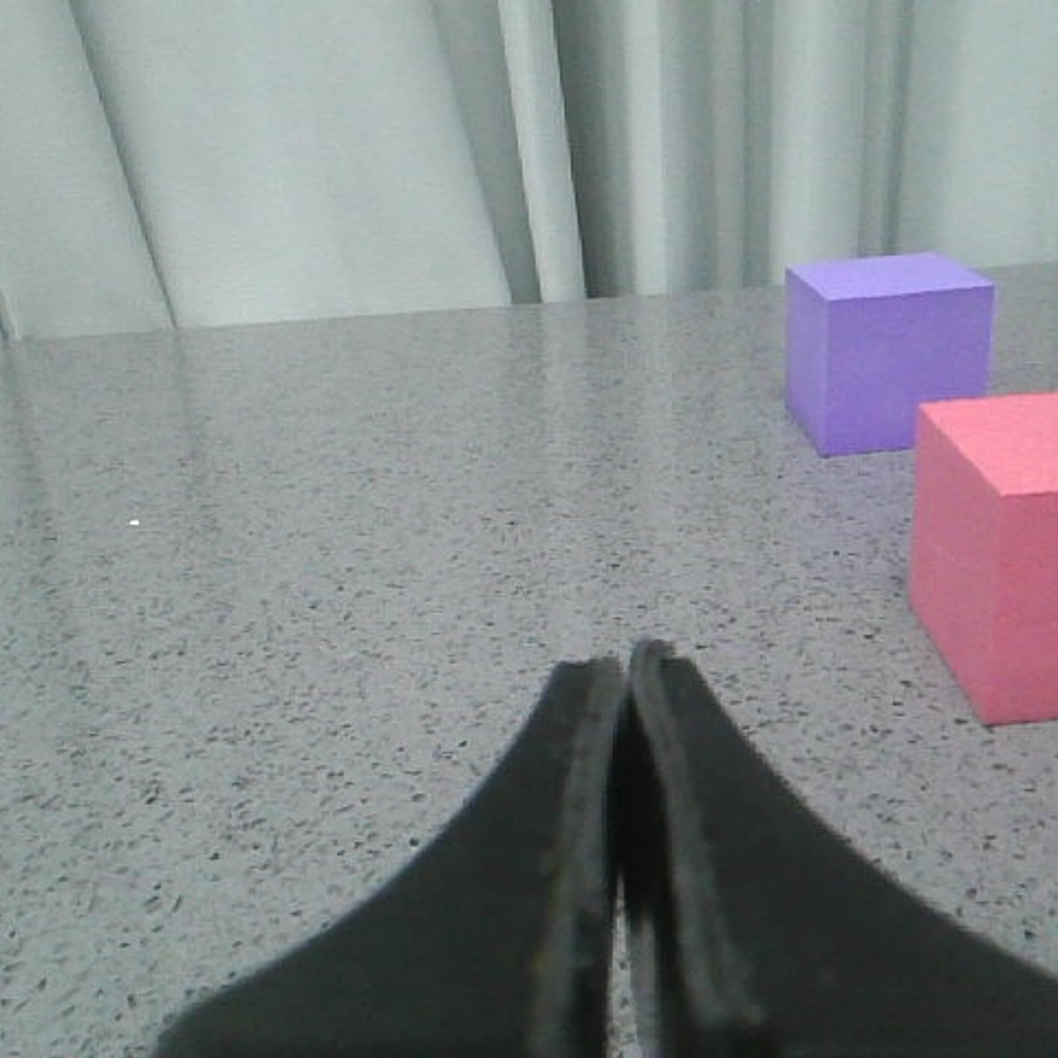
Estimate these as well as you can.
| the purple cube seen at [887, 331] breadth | 3.0 in |
